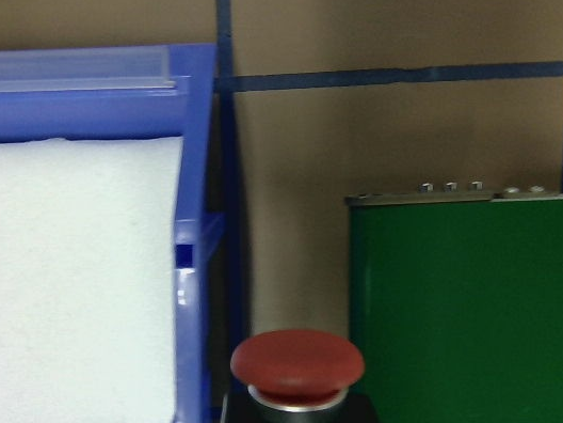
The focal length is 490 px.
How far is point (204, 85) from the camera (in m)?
0.268
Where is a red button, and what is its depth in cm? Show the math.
Location: (295, 366)
Endpoints: (231, 367), (364, 367)
Apparent size = 364 − 231 = 133 px
Actual size ≈ 4.0 cm
Distance = focal length × actual size ÷ apparent size = 490 × 4.0 ÷ 133 = 14.7 cm
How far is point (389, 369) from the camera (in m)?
0.302
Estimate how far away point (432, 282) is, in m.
0.293
